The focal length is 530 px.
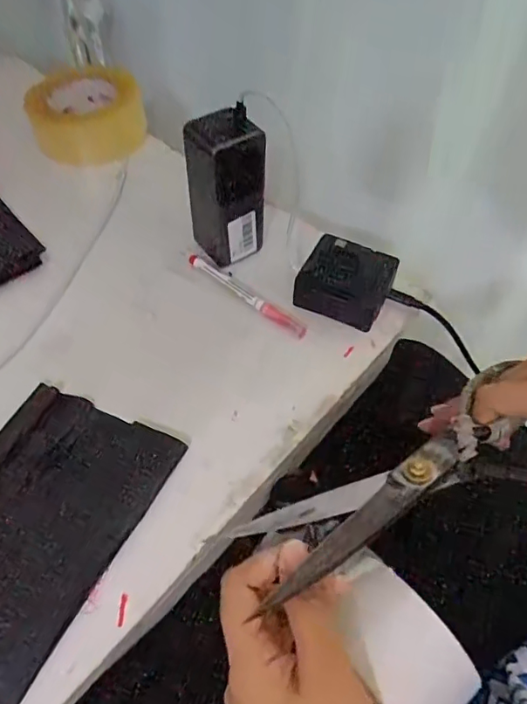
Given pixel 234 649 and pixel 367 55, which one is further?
pixel 367 55

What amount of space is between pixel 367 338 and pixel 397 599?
0.808ft

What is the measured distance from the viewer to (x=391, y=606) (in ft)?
0.885

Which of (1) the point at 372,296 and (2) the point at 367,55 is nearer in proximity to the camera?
(1) the point at 372,296

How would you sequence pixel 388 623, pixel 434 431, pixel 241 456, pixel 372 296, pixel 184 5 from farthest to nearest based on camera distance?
1. pixel 184 5
2. pixel 372 296
3. pixel 241 456
4. pixel 434 431
5. pixel 388 623

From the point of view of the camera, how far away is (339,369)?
45.2 cm

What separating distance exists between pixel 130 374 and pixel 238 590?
0.231 metres

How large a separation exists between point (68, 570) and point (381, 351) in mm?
296

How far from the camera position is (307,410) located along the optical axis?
0.429m

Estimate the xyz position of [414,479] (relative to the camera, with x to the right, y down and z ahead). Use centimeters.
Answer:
(8.0, 6.8, 28.4)

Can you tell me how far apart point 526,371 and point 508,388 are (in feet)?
0.056

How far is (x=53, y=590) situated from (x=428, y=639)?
0.227 m

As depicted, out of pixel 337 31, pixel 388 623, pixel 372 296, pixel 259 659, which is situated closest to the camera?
pixel 259 659

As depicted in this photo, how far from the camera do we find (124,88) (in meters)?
0.631

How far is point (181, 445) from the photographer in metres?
0.397

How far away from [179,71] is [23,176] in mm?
547

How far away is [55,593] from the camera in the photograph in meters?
0.336

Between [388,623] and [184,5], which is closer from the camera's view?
[388,623]

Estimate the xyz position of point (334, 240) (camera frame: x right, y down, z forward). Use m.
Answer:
(0.066, -0.103, 0.491)

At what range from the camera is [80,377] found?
0.436m

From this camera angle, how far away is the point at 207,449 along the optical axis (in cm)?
40.5

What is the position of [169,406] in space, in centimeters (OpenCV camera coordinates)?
(-7.5, 4.4, 42.5)

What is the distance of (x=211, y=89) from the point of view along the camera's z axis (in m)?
1.005
